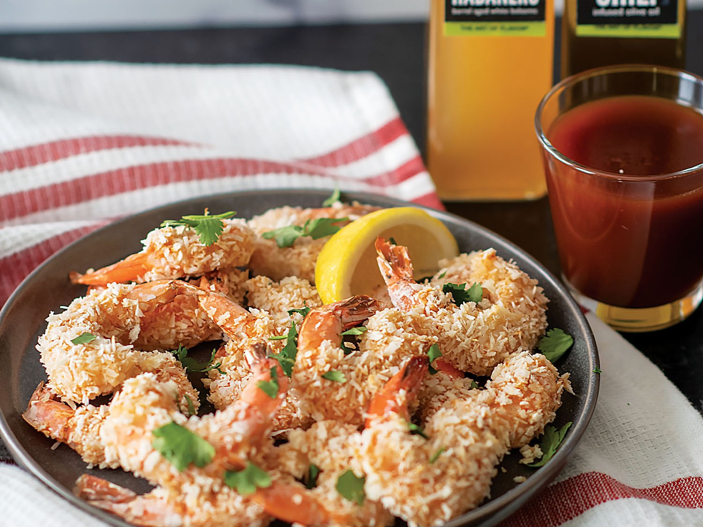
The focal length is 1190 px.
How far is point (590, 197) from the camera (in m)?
0.506
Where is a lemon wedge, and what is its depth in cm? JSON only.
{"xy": [360, 251], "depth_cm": 50.2}
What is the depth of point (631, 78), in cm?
55.3
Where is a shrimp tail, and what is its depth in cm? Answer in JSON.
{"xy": [115, 271], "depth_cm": 50.9}
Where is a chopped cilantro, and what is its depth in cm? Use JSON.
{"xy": [304, 230], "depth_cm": 53.4}
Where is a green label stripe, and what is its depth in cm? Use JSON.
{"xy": [631, 29], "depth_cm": 56.3}
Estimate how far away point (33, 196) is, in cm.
59.2
